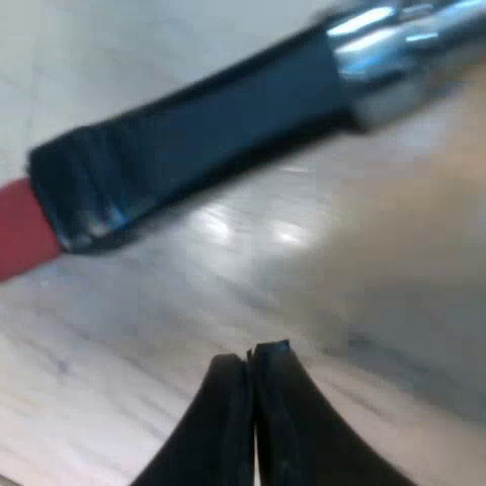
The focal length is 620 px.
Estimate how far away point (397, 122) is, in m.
0.13
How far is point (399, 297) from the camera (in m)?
0.14
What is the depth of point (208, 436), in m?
0.08
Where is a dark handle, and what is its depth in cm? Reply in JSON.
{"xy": [107, 172], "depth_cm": 12.9}
